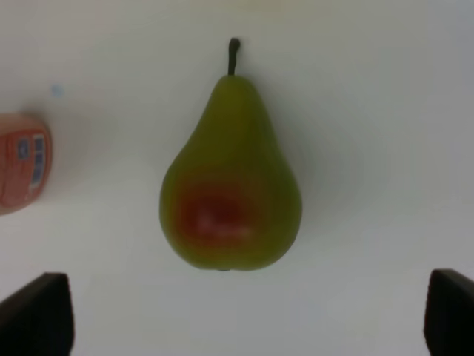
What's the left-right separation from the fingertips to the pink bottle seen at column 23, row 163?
left: 117 mm
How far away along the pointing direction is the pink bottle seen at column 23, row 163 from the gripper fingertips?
126 mm
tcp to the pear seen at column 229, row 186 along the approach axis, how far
83 mm
